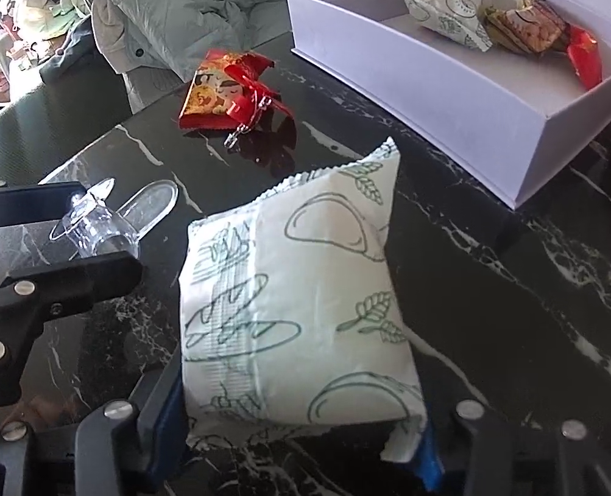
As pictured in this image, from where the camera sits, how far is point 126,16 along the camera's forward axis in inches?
22.45

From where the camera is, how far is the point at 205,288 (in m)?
0.10

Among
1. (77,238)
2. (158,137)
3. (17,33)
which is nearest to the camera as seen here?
(77,238)

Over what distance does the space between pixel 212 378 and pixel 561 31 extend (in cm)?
33.6

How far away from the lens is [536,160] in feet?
0.49

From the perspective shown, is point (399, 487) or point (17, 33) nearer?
point (399, 487)

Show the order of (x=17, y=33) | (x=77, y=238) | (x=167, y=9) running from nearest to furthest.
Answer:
(x=77, y=238)
(x=167, y=9)
(x=17, y=33)

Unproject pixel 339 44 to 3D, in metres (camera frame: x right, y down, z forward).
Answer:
(0.024, -0.140, 0.230)

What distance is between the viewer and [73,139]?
0.82 metres

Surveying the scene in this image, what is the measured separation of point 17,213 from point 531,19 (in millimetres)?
369

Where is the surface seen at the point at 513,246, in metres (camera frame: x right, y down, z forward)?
(0.102, 0.000, 0.164)

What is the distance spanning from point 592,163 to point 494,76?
0.10m

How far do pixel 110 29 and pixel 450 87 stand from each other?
706 mm

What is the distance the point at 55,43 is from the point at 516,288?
7.133 ft

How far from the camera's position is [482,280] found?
157 millimetres

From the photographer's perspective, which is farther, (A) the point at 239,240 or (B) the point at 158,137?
(B) the point at 158,137

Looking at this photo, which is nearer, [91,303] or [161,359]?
[91,303]

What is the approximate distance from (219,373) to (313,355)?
0.02 m

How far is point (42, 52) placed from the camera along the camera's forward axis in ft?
4.65

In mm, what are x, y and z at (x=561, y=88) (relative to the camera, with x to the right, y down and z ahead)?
(205, -124, 226)

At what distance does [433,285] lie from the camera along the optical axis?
0.16m

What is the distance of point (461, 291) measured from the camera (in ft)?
0.51

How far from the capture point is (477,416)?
74 mm
